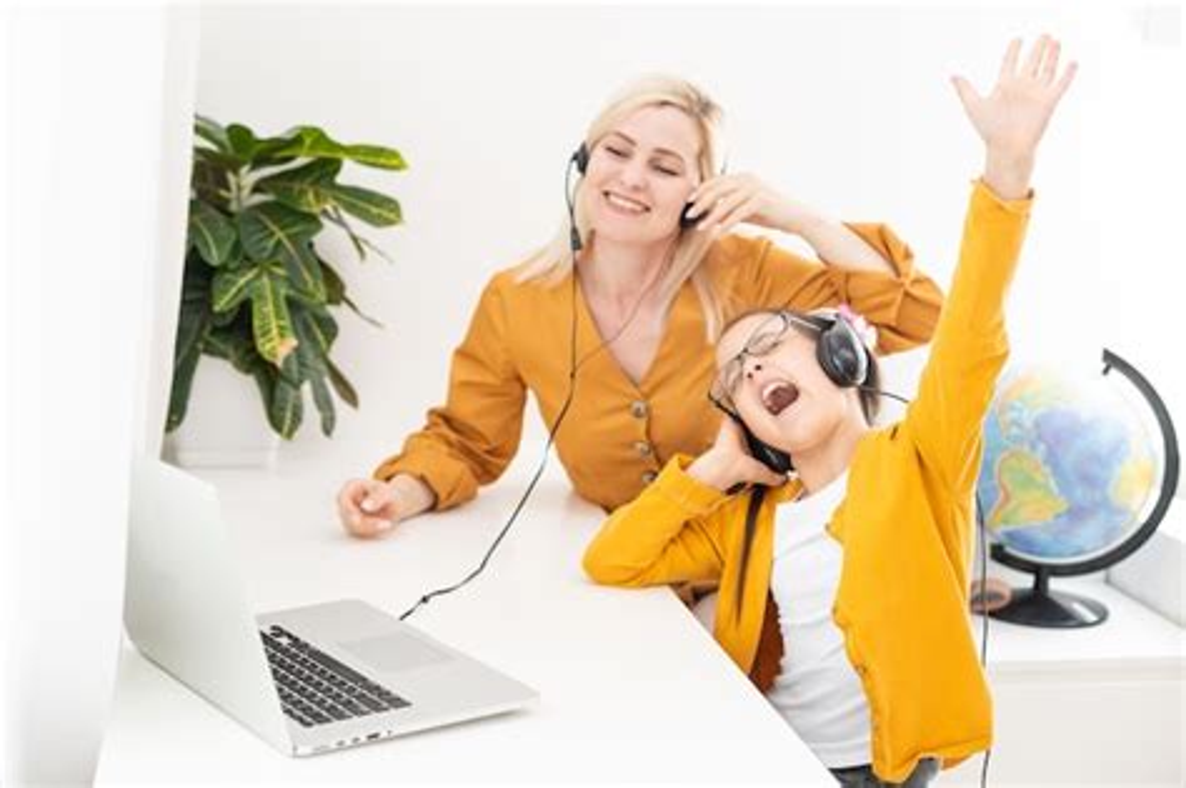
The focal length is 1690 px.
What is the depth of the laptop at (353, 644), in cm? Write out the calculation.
Edge pixels: (135, 468), (519, 711)
True size ≈ 36.4 cm
Size in the image = sqrt((519 - 135)^2 + (711 - 468)^2) = 454 px
Depth = focal length * true size / size in the image = 1690 * 36.4 / 454 = 135.5 cm
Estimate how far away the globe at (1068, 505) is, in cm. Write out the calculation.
Edge pixels: (1100, 351), (1100, 625)
True size ≈ 39.3 cm
Size in the image = 625 - 351 = 274 px
Depth = focal length * true size / size in the image = 1690 * 39.3 / 274 = 242.4 cm
